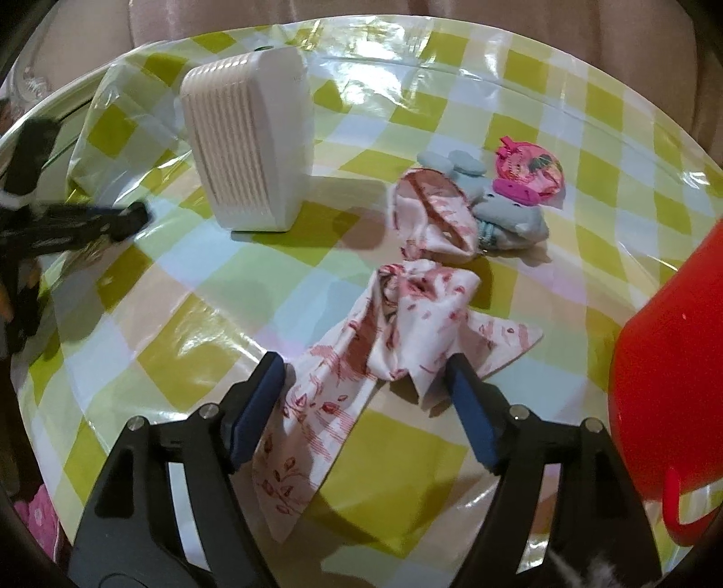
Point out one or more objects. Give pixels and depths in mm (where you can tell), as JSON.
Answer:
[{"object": "grey plush toy", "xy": [510, 221], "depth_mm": 150}, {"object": "red plastic container", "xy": [669, 384]}, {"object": "white slatted box", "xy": [248, 144], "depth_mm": 123}, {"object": "round pink pouch", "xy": [528, 174], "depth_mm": 212}]

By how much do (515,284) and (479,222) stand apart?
4.5 cm

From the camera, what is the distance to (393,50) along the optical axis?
268mm

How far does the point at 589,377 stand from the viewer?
0.11 metres

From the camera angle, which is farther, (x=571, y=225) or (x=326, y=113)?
(x=326, y=113)

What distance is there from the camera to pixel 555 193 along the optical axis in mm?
205

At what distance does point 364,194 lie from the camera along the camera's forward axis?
207mm

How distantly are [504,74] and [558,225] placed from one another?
201 millimetres

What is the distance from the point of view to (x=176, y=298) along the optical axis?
14.2 centimetres

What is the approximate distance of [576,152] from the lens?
8.39 inches

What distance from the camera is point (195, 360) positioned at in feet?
0.39

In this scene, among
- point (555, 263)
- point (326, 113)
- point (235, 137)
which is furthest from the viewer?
point (326, 113)

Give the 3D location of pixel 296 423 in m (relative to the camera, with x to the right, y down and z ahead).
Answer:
(-0.027, 0.055, 0.098)

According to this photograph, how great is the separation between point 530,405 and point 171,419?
0.17 metres

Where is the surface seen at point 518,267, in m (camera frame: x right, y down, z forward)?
(0.101, -0.012, 0.160)

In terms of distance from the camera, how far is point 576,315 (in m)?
0.14

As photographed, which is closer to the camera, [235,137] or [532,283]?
[235,137]

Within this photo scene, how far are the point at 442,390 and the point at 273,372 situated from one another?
70mm
